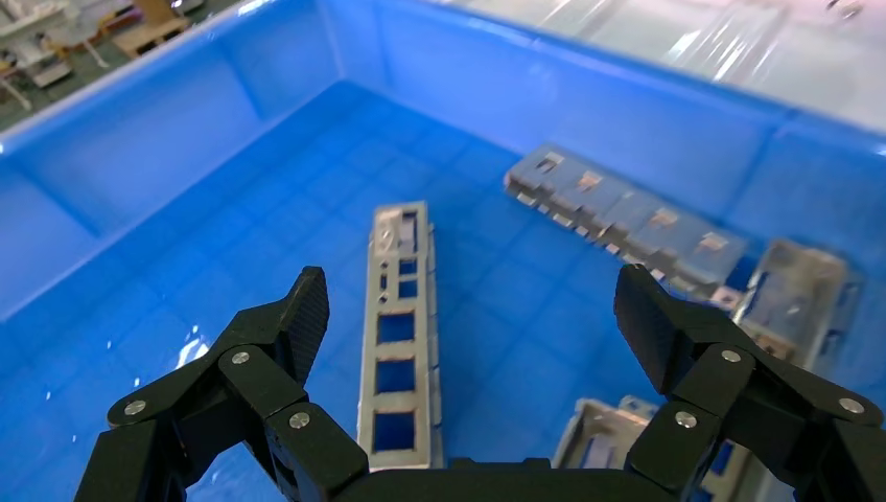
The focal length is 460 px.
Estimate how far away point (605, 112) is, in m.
0.228
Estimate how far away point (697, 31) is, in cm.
36.0
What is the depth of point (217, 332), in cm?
22.8
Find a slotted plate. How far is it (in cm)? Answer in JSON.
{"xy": [627, 218], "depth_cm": 22.6}
